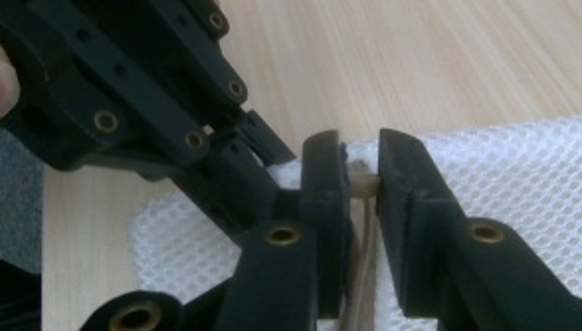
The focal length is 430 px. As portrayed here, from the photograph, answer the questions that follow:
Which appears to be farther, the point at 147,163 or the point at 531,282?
the point at 147,163

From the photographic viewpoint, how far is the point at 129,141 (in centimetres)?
10.8

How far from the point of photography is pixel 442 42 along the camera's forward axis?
0.19 metres

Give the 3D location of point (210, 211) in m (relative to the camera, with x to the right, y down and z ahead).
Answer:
(-0.023, 0.013, 0.131)

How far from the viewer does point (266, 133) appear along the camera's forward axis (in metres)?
0.14

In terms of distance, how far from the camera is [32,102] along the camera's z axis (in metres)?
0.10

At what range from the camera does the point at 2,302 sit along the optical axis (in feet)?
1.21

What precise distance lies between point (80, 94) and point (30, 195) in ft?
3.18

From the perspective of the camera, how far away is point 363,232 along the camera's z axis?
9.9cm

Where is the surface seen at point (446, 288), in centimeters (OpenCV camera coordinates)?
(2.5, 2.0, 6.9)

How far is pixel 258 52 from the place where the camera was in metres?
0.20

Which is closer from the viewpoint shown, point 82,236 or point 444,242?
point 444,242

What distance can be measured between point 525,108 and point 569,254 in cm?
6.2

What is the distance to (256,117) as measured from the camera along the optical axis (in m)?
0.14

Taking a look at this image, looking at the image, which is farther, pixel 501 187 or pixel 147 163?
pixel 501 187

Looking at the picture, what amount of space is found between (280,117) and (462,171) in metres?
0.08

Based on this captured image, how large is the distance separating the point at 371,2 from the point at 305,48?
4.1cm
